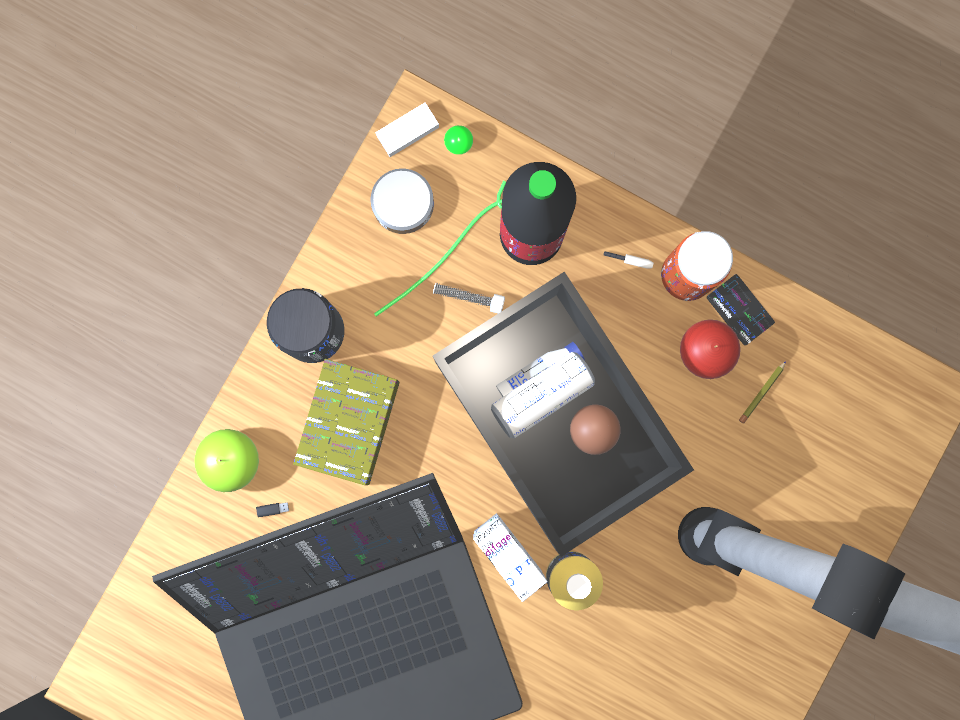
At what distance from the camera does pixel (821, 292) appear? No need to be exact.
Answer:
approx. 249 cm
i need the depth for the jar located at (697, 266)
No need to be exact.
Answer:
approx. 156 cm
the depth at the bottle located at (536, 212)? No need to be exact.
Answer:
approx. 144 cm
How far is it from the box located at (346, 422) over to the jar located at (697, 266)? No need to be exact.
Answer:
approx. 49 cm
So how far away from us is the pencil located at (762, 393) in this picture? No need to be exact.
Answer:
approx. 168 cm
